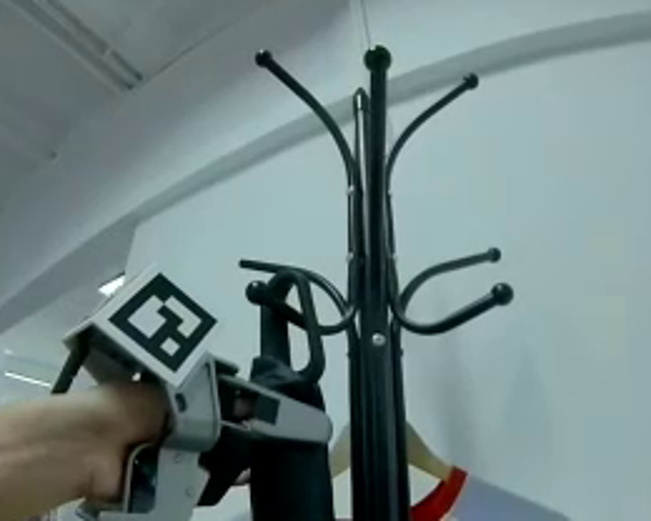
What depth does the camera see the coat rack at [371, 319] at? Tell me briefly.
Around 36.5 cm.
What depth would a depth sensor at the camera report for point [16, 366]? Tell me briefly.
372.4 cm.
How far does point [151, 467] lie from the point of view of this shot? Tell me briefly.
It's 18.8 cm away.
In this image, which is closer: point [404, 121] or point [321, 51]? Tell me briefly.
Pretty sure it's point [404, 121].
